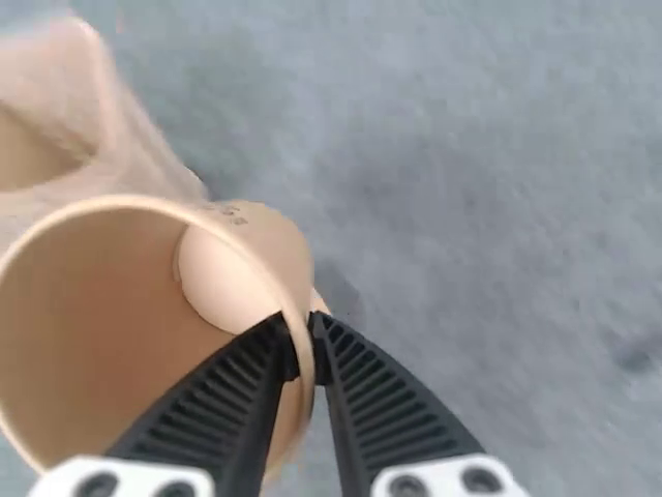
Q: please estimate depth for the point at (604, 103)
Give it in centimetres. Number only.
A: 39.1
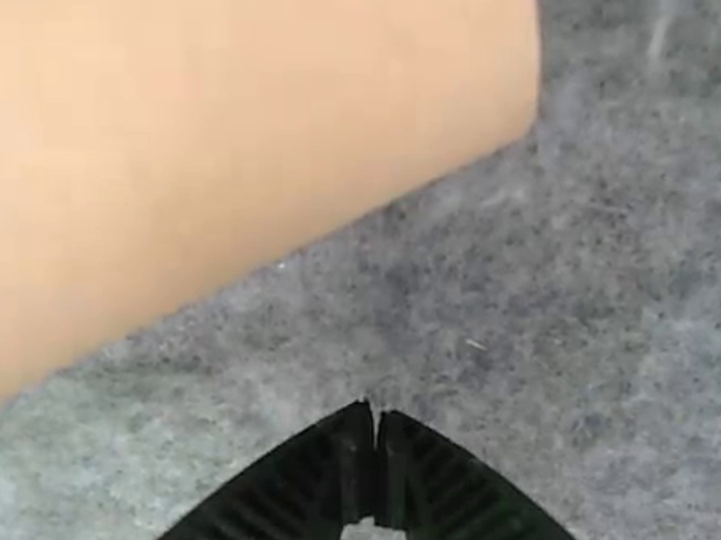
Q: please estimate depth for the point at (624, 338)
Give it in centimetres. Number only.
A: 13.2
